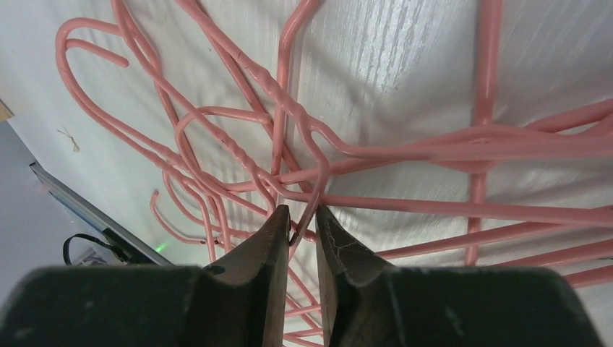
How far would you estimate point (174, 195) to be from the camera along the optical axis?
0.25 meters

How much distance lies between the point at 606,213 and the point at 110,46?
0.23 metres

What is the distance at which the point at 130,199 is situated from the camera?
337 millimetres

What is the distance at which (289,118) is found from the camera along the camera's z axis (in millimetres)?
130

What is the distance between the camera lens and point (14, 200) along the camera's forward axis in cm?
57.8

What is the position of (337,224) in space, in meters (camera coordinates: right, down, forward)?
(0.012, 0.018, 0.115)

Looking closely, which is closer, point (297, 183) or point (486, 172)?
point (486, 172)

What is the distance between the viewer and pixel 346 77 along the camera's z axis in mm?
106

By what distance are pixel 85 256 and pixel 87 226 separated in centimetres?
21.0

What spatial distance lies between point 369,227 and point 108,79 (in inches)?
7.40

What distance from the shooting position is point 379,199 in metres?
0.12

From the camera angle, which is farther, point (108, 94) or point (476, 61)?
point (108, 94)

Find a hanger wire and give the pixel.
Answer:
[312,194]

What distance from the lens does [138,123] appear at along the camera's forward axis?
216 mm

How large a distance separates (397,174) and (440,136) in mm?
24

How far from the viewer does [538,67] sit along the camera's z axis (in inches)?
2.97

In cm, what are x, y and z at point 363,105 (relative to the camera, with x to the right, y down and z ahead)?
(2.0, -2.4, 10.9)
